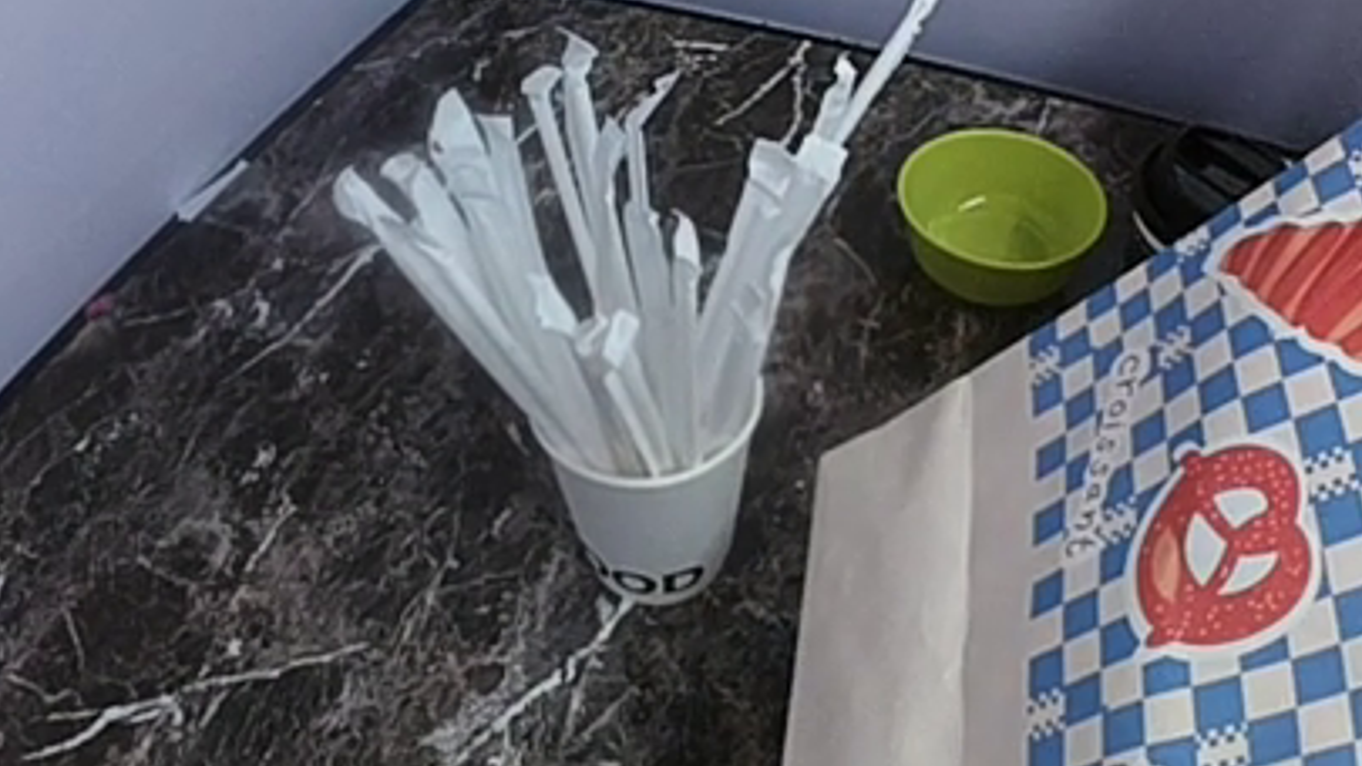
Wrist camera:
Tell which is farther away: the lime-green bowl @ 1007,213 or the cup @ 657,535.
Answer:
The lime-green bowl.
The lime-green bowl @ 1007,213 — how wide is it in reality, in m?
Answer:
0.11 meters.
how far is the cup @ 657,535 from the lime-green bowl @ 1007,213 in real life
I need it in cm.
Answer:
31 centimeters.
